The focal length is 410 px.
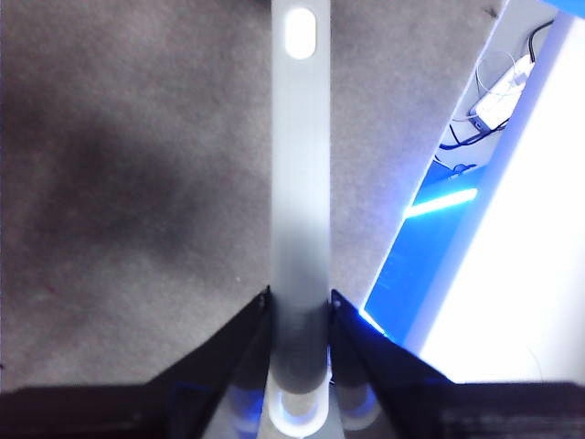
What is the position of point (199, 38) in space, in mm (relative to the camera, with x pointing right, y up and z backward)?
(-51, 94, -216)

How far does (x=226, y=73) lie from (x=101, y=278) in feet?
0.40

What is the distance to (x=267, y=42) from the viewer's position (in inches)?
8.70

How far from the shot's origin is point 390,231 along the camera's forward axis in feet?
0.75

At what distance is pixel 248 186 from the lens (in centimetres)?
21.7

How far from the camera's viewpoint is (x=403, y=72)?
0.761 ft

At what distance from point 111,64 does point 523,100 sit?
0.23 m

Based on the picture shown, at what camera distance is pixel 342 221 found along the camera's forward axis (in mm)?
225

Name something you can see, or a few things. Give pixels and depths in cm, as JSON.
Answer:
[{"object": "handle", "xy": [301, 182], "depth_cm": 11.0}]

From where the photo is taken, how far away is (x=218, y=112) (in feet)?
0.71

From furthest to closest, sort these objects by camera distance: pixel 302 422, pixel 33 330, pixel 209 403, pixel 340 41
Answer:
pixel 340 41, pixel 33 330, pixel 302 422, pixel 209 403

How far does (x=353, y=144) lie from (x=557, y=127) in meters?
0.12

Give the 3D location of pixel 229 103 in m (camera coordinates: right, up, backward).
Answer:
(-0.036, 0.061, -0.217)

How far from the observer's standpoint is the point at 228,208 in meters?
0.22

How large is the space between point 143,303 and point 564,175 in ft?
0.81

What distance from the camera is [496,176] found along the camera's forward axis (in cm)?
24.3

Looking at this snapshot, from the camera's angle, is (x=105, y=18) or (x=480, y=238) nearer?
(x=105, y=18)

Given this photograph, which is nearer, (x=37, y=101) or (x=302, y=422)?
(x=302, y=422)
